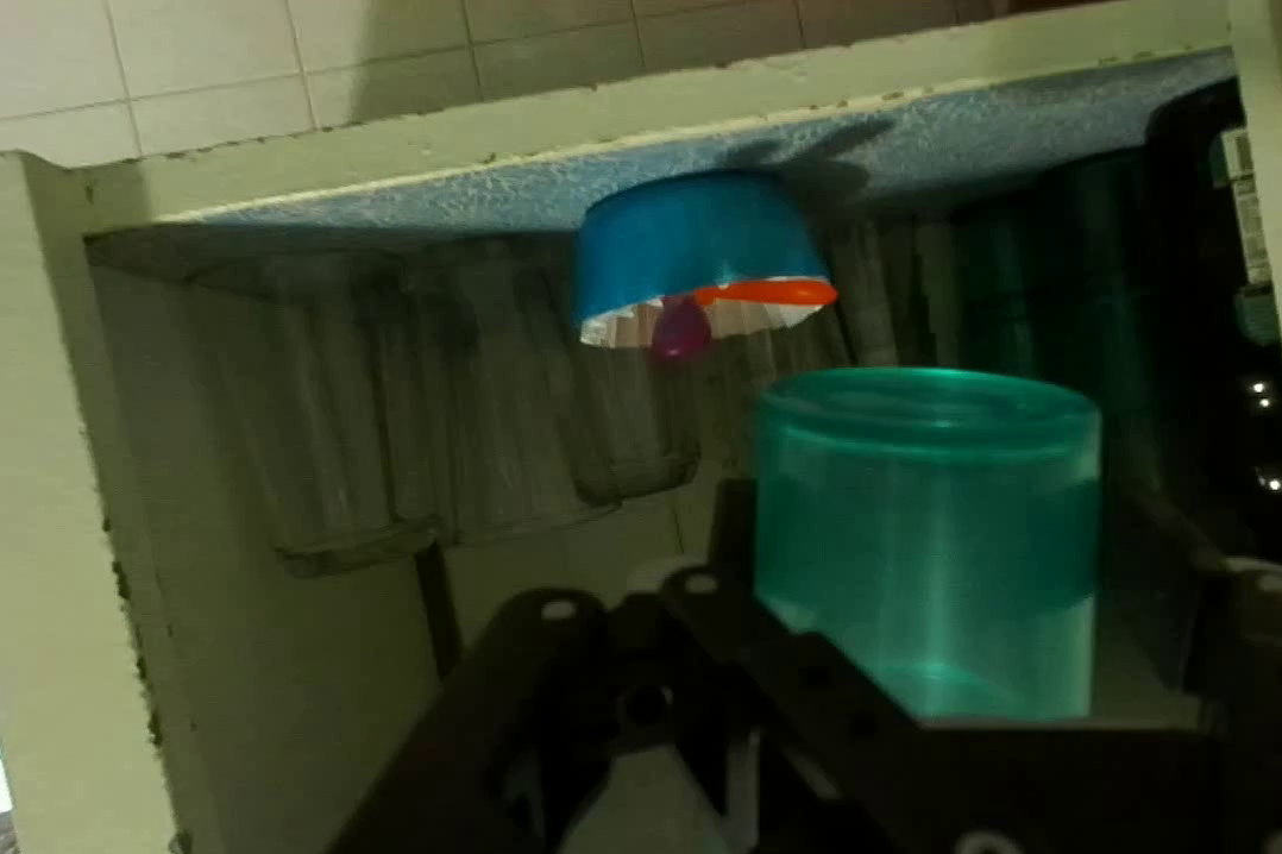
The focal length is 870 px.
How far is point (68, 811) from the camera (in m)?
0.274
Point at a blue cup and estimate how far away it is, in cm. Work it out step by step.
Position in the image: (701, 243)
Edge pixels: (575, 295), (808, 229)
Size in the image = √((808 − 575)² + (295 − 229)²) = 242 px
True size ≈ 10.3 cm
Depth = focal length × true size ÷ size in the image = 870 × 10.3 ÷ 242 = 37.0 cm
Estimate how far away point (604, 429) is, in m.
0.456
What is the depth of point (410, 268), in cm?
41.1
